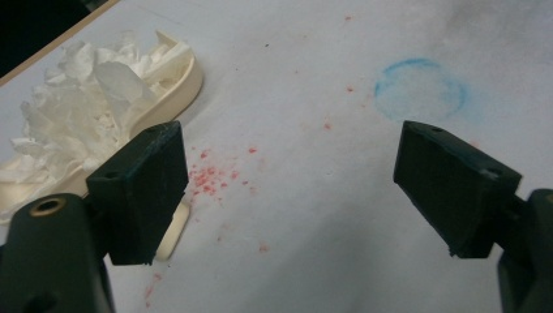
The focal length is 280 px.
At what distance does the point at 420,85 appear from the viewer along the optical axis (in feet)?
0.515

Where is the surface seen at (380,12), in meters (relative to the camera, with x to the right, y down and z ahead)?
(0.073, -0.103, 0.200)

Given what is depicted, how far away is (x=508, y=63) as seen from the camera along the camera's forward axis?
14.8 cm

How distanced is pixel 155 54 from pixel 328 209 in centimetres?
18.1

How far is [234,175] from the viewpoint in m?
0.161

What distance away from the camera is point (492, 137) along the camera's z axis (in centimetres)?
13.0

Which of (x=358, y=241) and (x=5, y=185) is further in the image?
(x=5, y=185)

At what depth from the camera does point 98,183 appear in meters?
0.068

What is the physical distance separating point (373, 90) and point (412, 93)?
21 mm

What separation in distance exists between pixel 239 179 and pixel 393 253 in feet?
0.281

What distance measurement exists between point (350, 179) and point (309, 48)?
0.108 m

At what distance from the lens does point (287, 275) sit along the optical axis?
124 mm

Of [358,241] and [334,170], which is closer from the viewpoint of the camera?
[358,241]

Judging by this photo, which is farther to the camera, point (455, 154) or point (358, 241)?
point (358, 241)

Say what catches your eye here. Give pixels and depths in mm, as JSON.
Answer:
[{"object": "dustpan", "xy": [179, 93], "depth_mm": 192}]

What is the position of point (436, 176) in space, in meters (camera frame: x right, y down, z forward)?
(0.047, 0.006, 0.084)

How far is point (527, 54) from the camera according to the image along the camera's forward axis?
0.148 m

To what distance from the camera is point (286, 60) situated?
0.663 ft
